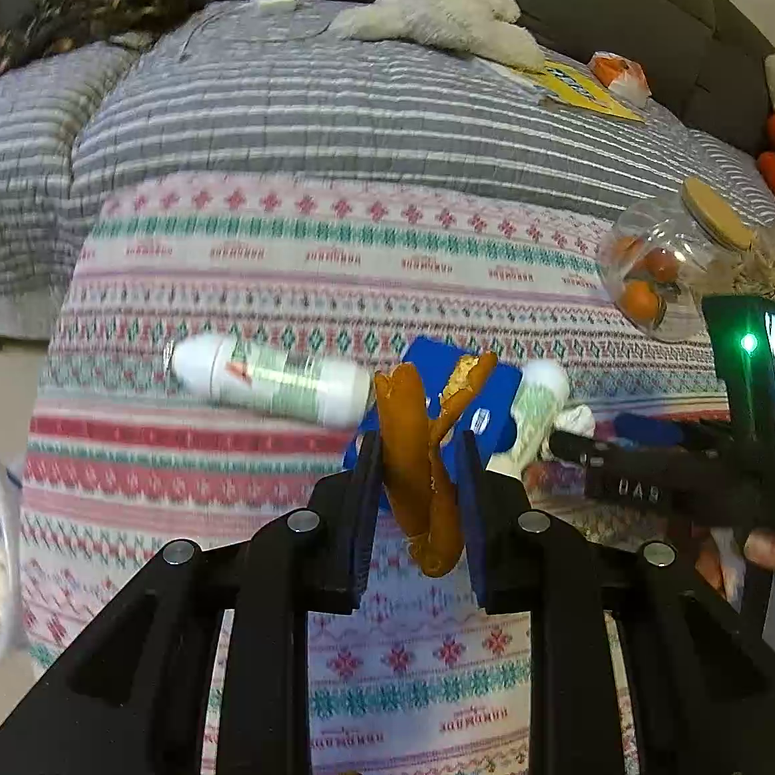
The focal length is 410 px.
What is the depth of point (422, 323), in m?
0.28
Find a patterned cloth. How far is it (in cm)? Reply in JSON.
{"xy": [420, 683], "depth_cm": 16.5}
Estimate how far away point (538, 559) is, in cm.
7.1
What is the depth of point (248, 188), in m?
0.29
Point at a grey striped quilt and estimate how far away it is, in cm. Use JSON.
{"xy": [241, 86], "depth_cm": 30.2}
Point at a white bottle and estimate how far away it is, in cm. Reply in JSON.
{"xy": [227, 369], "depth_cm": 19.5}
